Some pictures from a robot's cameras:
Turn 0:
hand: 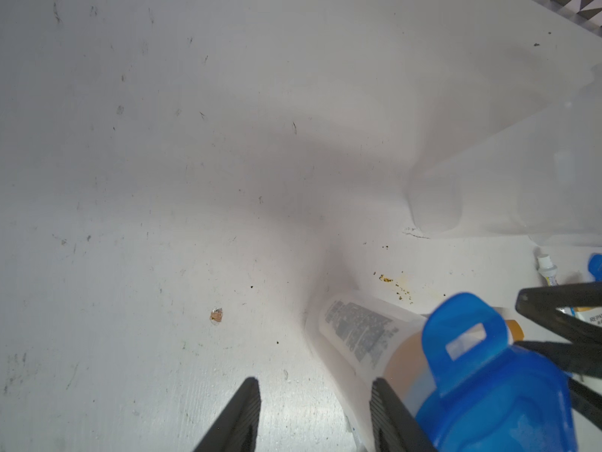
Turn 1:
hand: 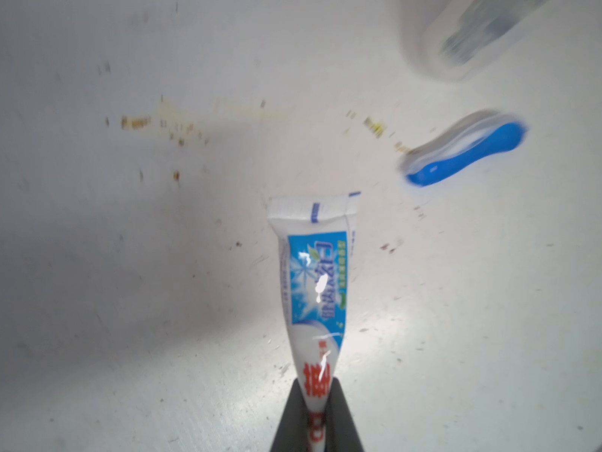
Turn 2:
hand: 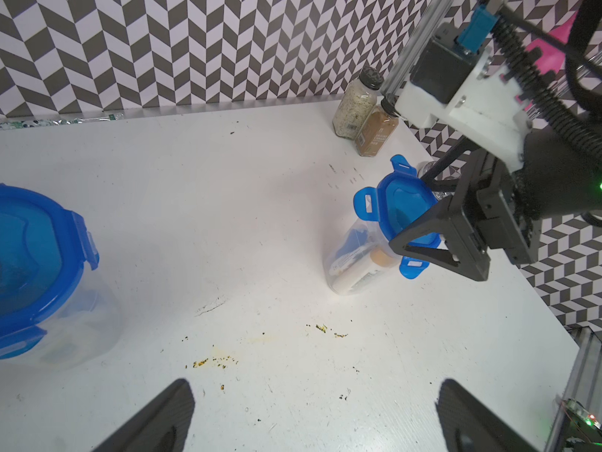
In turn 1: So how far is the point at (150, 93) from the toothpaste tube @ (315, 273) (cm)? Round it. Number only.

14

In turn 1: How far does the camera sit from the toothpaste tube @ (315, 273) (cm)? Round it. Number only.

8

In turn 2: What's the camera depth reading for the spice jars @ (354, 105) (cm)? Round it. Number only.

49

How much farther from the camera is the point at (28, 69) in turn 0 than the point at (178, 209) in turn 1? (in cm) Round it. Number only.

4

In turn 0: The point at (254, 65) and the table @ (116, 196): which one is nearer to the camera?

table @ (116, 196)

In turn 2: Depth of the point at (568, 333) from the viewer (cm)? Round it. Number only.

56

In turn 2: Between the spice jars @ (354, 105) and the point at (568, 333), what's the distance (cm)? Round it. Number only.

68

